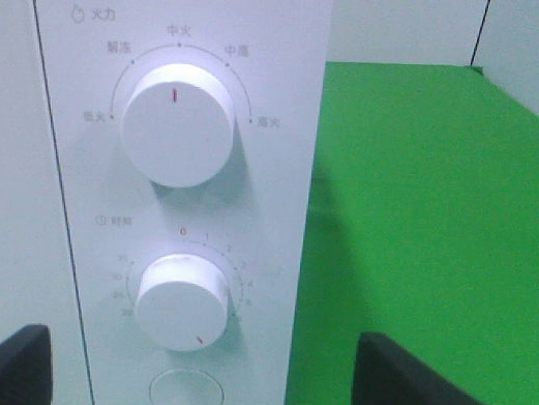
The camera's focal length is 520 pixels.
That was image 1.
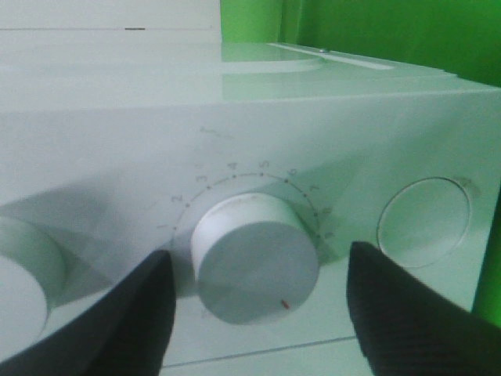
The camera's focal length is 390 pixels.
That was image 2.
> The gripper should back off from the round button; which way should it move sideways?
left
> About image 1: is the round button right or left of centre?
left
